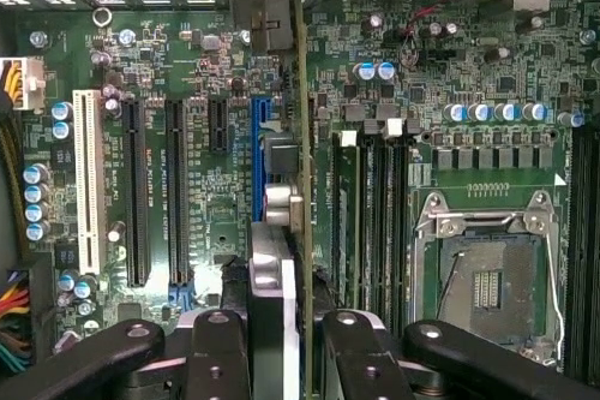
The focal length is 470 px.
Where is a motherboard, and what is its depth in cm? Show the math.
Pixel: (444, 130)
Endpoints: (25, 157), (571, 178)
Apparent size = √((571 - 25)² + (178 - 157)²) = 546 px
True size ≈ 27.4 cm
Distance from the camera = focal length · true size / apparent size = 470 · 27.4 / 546 = 23.6 cm
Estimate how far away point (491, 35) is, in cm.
23.3
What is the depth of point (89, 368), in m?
0.087
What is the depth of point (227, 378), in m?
0.082
